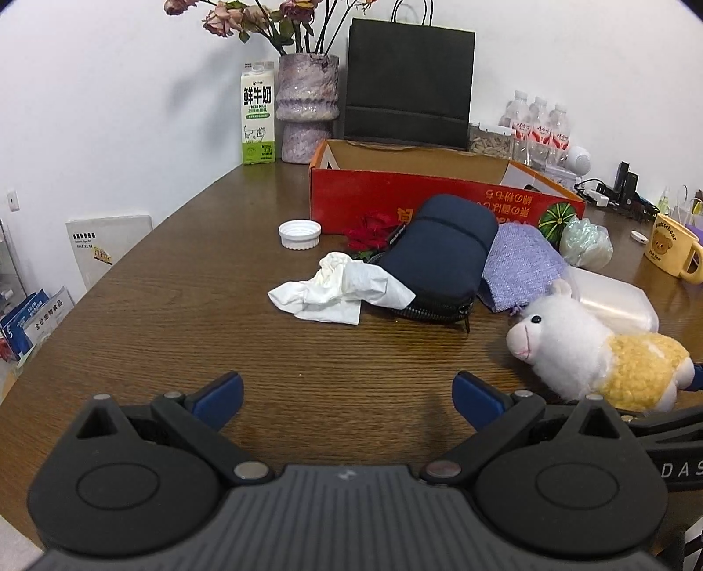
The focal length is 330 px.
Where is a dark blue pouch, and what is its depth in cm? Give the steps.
Position in the image: (438, 256)
Endpoints: (392, 243), (482, 272)
Apparent size = √((482 − 392)² + (272 − 243)²) = 95 px
Physical size ≈ 6.9 cm
Depth = focal length × physical size ÷ apparent size = 330 × 6.9 ÷ 95 = 24.0 cm
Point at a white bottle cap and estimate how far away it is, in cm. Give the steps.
Position in the image: (298, 234)
Endpoints: (279, 234), (319, 234)
Apparent size = 319 − 279 = 40 px
Physical size ≈ 3.8 cm
Depth = focal length × physical size ÷ apparent size = 330 × 3.8 ÷ 40 = 31.4 cm
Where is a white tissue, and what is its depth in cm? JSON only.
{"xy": [330, 298], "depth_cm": 22.3}
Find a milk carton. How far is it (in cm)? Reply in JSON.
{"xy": [257, 76], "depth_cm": 55.6}
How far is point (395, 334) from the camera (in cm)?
21.6
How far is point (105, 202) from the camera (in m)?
0.809
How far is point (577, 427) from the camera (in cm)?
6.7
